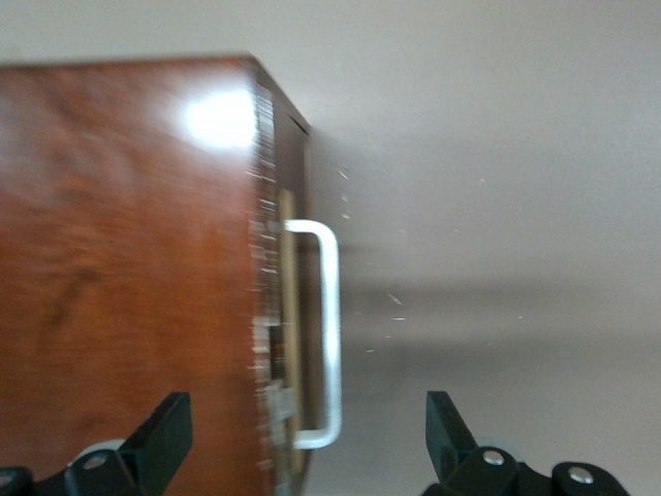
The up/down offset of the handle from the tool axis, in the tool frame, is ten centimetres down.
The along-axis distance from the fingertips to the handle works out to fourteen centimetres.
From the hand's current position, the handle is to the left.
